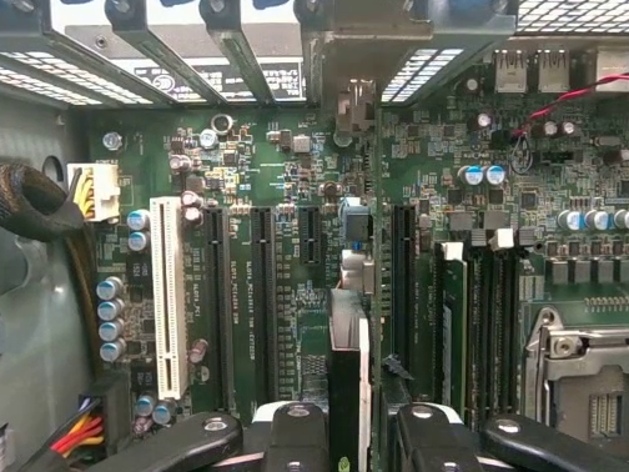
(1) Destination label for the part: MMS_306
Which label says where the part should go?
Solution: MMS_306
(2) What distance is there between the green motherboard at [554, 165] and the gpu at [347, 416]?
Solution: approx. 15.3 cm
(3) Find which of the green motherboard at [554, 165] and the gpu at [347, 416] lies farther from the camera.
Solution: the green motherboard
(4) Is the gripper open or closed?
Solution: The gripper is open, with its jaws on either side of the upright card.
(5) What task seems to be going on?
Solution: Inserting or removing a computer expansion card
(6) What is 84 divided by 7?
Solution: 12
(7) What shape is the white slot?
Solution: The white slot is a long, narrow rectangle.
